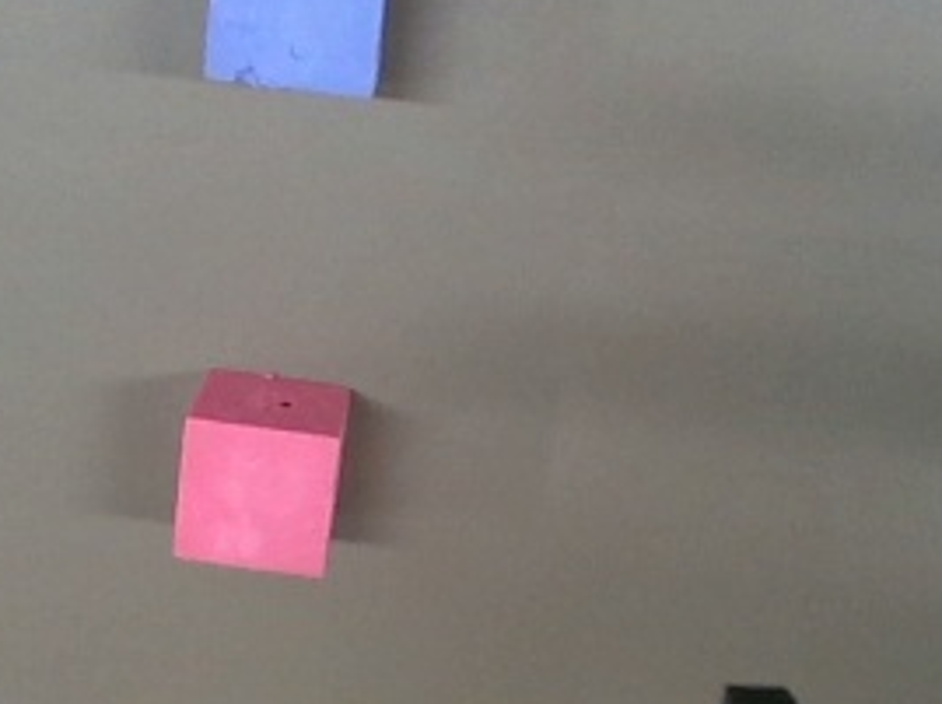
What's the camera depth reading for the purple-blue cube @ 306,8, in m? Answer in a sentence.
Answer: It's roughly 0.482 meters from the lens.
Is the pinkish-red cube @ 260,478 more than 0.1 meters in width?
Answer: no
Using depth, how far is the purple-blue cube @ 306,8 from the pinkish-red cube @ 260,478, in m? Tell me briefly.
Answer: Estimated: 0.179 meters.
